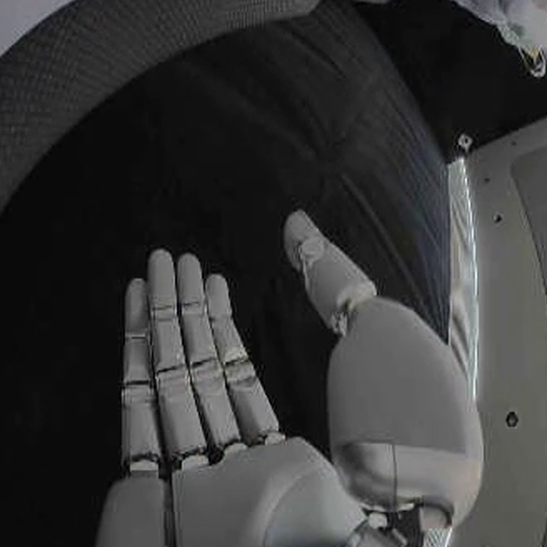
Along the camera's viewing axis, pixel <444, 149> is 221.9 cm out.
The actual distance between pixel <394, 150> and pixel <334, 129> is close to 62.2 cm.
The estimated distance from pixel <304, 119> to pixel <344, 134> is 26.8 cm.
Along the camera's viewing axis, pixel <344, 134> is 103.1 cm out.
Pixel <304, 119> lies at roughly 88.4 cm from the camera.
In the comparison between pixel <296, 65> and pixel <382, 77>, the closer to the camera is pixel <296, 65>.
